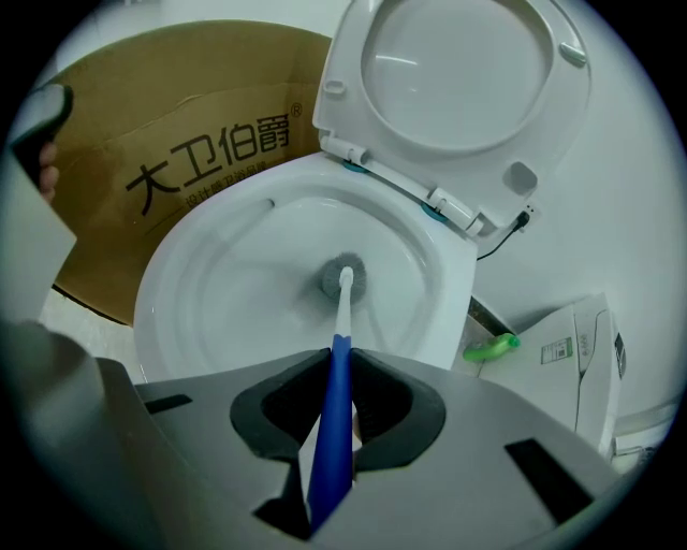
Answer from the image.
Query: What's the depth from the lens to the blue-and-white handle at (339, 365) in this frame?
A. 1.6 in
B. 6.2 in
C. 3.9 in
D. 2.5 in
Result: C. 3.9 in
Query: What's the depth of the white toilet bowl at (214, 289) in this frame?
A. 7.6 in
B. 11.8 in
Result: A. 7.6 in
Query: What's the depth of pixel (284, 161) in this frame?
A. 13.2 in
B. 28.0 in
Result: A. 13.2 in
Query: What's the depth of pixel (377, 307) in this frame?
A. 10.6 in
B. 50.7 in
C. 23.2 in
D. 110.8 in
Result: A. 10.6 in
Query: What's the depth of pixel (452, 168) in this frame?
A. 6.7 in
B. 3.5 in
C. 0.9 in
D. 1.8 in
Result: A. 6.7 in
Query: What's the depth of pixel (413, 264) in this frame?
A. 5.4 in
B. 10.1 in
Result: B. 10.1 in
